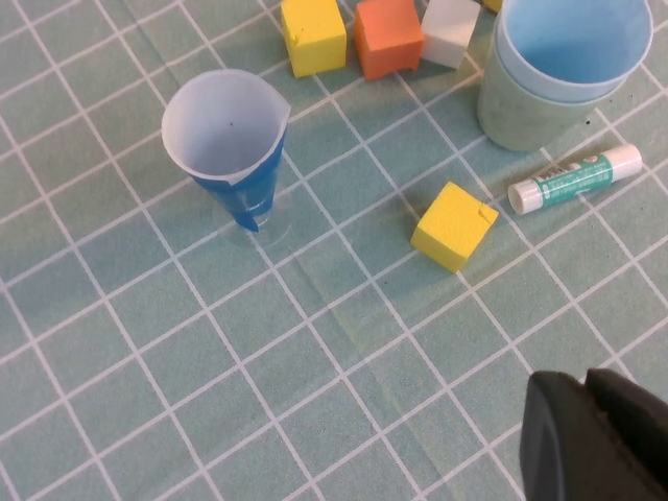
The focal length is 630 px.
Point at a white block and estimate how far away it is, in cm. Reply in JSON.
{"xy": [449, 21], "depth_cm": 41.1}
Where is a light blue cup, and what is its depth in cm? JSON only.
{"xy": [225, 119], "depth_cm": 32.2}
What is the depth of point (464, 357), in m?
0.383
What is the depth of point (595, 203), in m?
0.412
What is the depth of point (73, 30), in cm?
43.9
